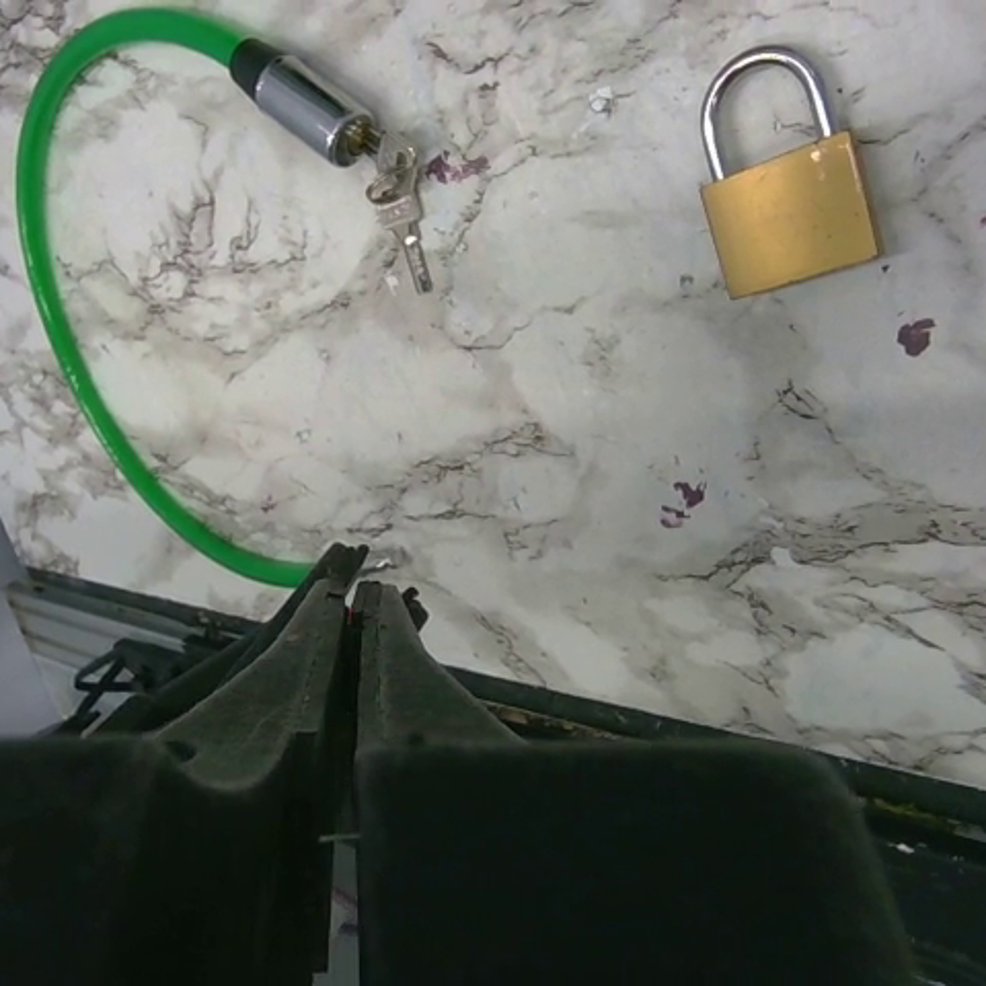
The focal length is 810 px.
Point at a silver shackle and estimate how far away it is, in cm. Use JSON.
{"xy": [779, 56], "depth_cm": 19.2}
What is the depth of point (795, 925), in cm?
2.9
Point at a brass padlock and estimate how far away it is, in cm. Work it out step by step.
Location: (791, 216)
Edges: (745, 53), (809, 278)
Size in pixels = √((809 - 745)² + (278 - 53)²) = 234 px
Physical size ≈ 5.8 cm
Depth = focal length × physical size / size in pixels = 810 × 5.8 / 234 = 20.1 cm
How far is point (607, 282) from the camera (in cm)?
24.8
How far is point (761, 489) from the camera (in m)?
0.24
